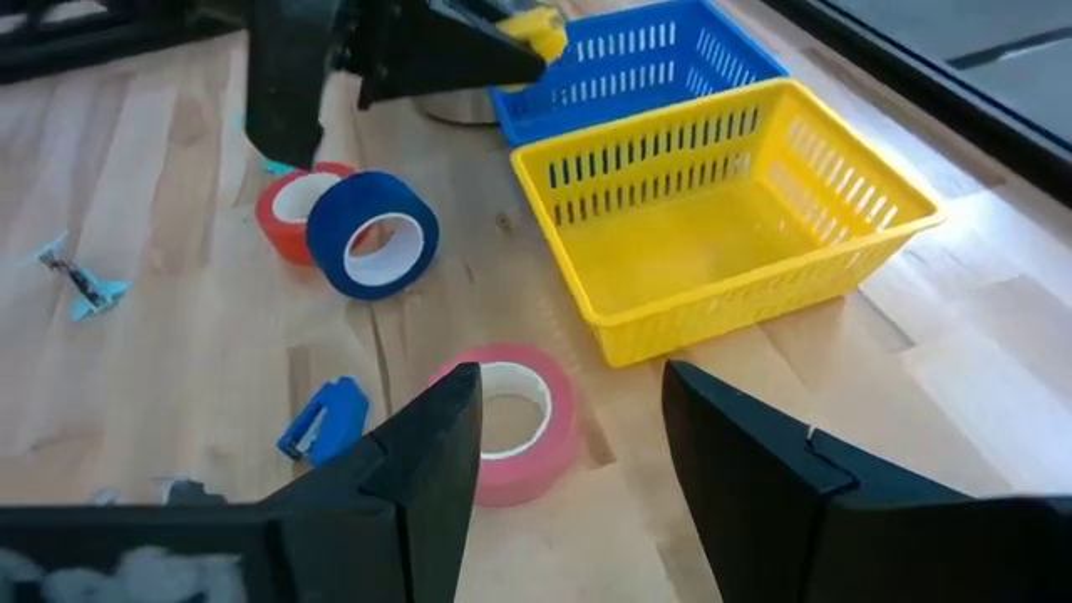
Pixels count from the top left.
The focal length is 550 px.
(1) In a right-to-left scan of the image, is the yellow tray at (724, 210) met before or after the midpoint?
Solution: Before.
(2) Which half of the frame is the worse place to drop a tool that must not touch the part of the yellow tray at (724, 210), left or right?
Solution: Right.
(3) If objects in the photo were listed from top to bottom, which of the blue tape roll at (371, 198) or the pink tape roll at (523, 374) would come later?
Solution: The pink tape roll.
